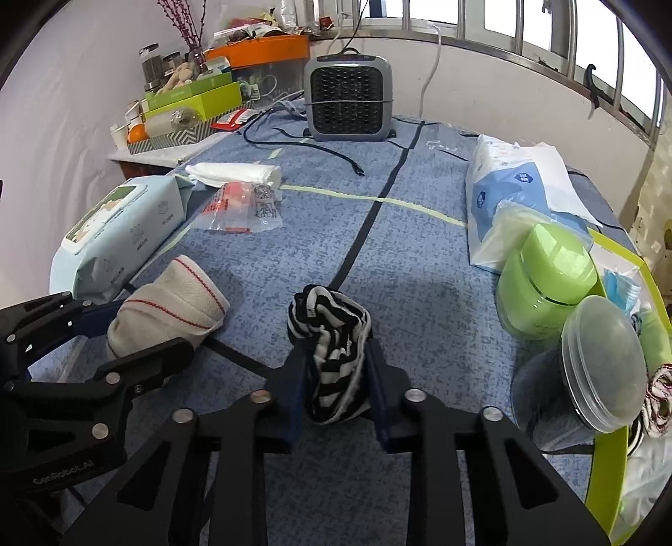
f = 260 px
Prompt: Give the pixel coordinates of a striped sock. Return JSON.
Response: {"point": [332, 357]}

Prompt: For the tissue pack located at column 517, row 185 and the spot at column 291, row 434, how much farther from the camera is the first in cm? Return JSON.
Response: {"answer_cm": 5.8}

